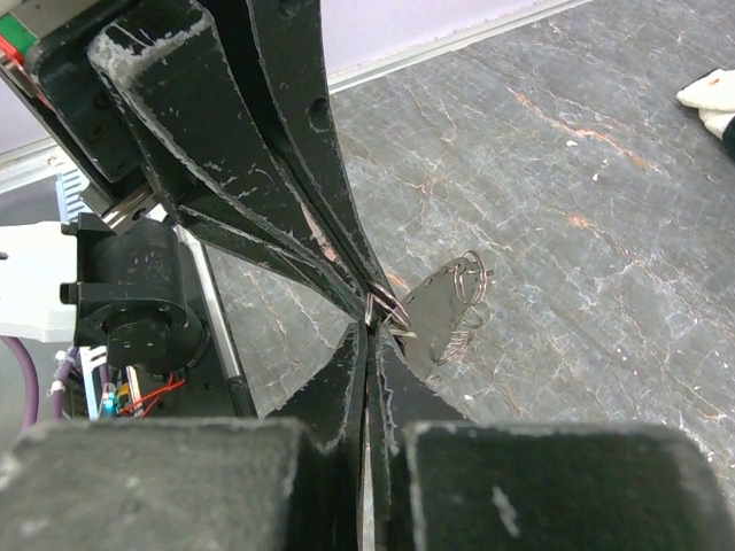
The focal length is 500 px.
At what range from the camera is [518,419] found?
383 millimetres

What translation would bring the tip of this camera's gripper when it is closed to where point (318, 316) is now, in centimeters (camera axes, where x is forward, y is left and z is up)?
(28.9, 4.3, -1.9)

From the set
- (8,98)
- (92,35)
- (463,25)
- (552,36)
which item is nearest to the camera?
(92,35)

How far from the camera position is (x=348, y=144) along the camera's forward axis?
0.529m

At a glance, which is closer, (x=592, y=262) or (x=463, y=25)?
(x=592, y=262)

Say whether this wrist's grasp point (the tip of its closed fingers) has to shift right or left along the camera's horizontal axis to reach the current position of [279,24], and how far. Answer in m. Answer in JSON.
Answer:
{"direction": "left", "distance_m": 0.019}

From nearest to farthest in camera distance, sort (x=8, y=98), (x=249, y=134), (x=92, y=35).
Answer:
(x=92, y=35) → (x=249, y=134) → (x=8, y=98)

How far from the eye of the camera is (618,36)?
575mm

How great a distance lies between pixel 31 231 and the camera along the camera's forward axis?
0.985ft

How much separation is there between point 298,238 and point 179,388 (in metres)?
0.313

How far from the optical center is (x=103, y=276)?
30.7 cm

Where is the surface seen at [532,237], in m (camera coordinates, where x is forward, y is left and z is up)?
(0.458, -0.153, 0.036)

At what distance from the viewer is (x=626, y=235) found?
1.477 feet

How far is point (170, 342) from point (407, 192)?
261mm

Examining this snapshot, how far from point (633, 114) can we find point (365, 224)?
1.014 ft

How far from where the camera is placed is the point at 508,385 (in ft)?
1.300

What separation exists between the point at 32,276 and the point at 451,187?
35.6 cm

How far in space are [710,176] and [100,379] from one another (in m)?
0.593

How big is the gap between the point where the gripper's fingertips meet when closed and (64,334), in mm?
239

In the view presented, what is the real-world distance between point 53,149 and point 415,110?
40.8 cm

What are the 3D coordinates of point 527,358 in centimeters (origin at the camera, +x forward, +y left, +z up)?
(40.5, -13.2, -6.8)

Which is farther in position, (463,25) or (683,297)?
(463,25)

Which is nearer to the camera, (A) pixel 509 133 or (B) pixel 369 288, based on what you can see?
(B) pixel 369 288

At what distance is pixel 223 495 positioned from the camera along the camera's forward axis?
0.099 feet

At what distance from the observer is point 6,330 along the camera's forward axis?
285 mm

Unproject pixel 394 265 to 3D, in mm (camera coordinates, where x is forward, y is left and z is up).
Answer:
(456, -25, 9)

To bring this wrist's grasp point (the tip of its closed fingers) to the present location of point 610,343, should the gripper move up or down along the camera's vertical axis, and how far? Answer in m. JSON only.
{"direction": "down", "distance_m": 0.039}
